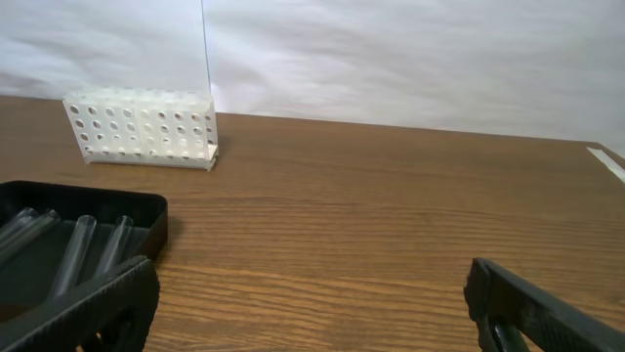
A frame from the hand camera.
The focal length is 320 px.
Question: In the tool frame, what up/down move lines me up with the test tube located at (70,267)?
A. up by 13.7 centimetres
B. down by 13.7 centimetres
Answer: B

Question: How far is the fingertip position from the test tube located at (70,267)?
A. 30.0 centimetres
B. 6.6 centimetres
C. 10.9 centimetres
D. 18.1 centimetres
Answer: A

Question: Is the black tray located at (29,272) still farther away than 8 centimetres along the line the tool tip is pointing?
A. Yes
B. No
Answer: A

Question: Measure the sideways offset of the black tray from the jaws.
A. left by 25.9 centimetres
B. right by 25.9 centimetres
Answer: A

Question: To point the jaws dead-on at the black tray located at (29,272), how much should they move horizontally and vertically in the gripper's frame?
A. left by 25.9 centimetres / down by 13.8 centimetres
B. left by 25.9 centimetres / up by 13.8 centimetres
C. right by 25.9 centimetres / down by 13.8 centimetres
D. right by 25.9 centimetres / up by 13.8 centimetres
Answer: A

